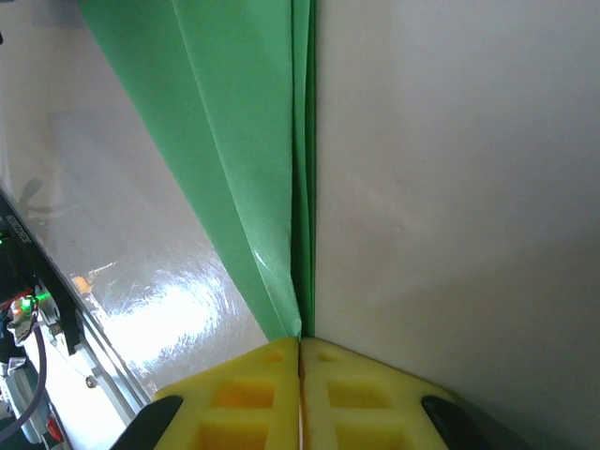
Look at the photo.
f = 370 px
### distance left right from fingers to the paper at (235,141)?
1.5 cm to the left

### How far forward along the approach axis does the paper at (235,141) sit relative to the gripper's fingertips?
1.0 cm

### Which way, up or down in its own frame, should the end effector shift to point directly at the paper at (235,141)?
up

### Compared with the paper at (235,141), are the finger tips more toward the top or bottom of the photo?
bottom

